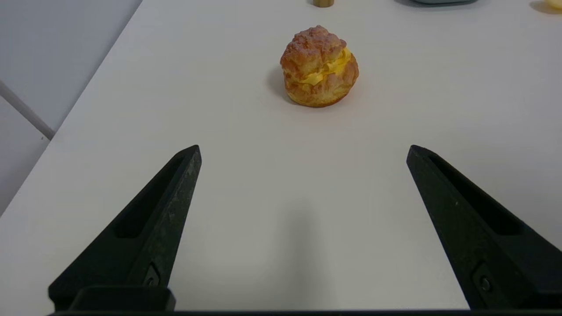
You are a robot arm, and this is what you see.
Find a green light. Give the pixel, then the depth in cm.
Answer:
No green light visible.
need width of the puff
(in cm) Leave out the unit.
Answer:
7.5
